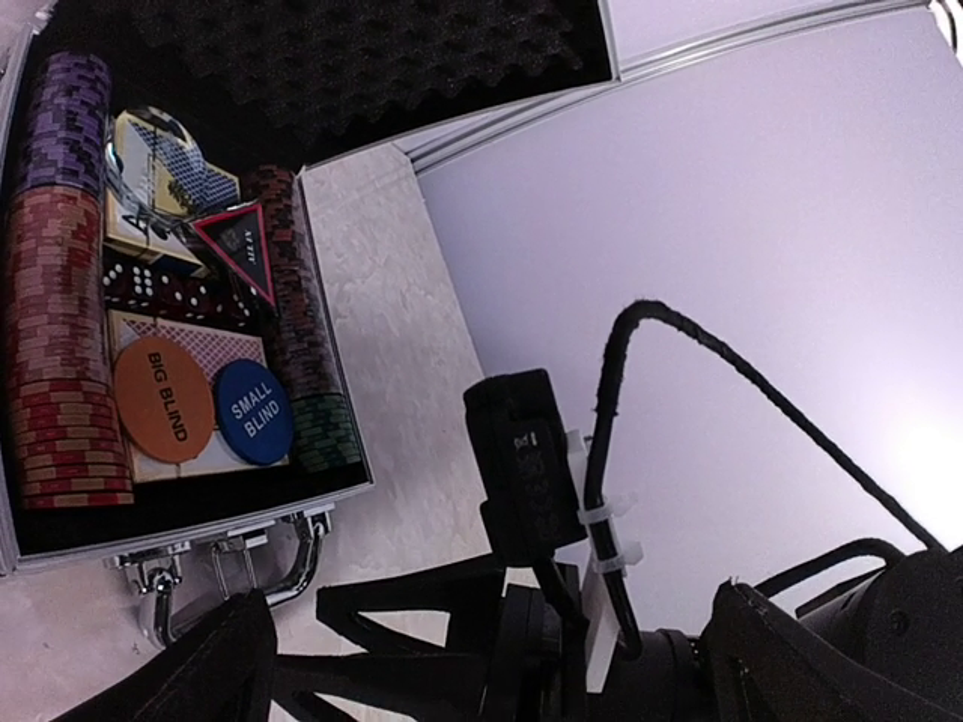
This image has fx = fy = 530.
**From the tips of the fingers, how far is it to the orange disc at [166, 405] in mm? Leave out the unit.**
144

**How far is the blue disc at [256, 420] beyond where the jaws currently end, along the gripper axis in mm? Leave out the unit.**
122

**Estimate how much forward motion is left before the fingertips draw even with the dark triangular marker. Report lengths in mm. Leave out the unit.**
173

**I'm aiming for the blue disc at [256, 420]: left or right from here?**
left

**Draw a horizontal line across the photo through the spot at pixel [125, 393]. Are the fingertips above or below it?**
below

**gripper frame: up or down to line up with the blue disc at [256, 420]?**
down

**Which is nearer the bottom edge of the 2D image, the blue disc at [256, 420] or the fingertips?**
the fingertips

